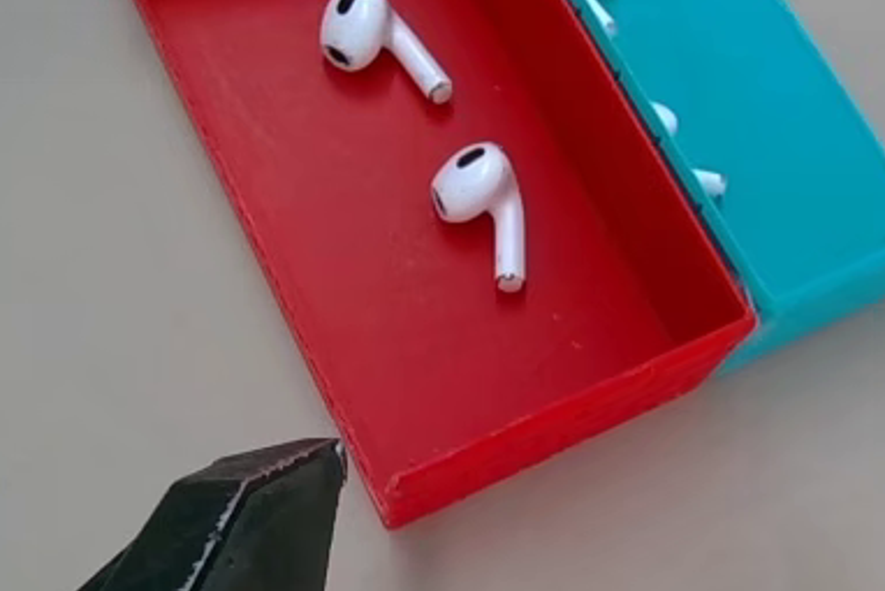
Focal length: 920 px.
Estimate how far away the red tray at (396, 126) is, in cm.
19.1
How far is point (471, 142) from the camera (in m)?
0.205
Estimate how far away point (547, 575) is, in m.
0.176
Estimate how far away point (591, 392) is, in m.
0.157
